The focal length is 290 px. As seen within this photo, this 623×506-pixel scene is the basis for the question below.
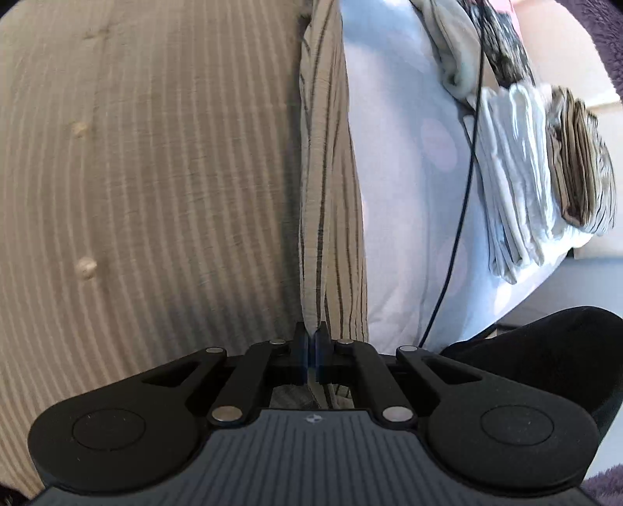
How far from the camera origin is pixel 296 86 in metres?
0.21

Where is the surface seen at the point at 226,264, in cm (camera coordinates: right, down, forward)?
(-5.2, 0.3, 17.9)

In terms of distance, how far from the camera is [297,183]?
0.21 metres

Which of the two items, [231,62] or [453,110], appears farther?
[453,110]

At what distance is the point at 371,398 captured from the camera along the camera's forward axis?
0.07 meters

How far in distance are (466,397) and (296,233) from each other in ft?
0.53

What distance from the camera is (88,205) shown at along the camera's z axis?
137 mm

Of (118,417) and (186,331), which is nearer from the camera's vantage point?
(118,417)

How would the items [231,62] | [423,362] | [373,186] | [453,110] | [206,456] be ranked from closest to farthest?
[206,456] → [423,362] → [231,62] → [373,186] → [453,110]

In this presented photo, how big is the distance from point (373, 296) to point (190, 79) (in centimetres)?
23.3

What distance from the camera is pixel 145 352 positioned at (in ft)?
0.50

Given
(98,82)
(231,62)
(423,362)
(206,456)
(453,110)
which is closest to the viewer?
(206,456)

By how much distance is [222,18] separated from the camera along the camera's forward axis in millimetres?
178

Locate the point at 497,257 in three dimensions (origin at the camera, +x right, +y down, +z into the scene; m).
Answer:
(0.259, -0.004, 0.343)

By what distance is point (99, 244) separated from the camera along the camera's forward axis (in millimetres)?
141

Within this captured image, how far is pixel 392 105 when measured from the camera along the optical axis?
0.907 ft

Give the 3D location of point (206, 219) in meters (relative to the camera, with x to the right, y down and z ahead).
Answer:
(-0.065, -0.026, 0.174)

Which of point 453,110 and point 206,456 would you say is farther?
point 453,110

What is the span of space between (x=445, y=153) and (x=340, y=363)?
0.32 metres

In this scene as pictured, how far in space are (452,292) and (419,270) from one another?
0.229 feet

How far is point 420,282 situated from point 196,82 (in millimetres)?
275

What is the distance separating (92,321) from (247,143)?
0.512 feet

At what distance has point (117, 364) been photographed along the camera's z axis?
0.466ft
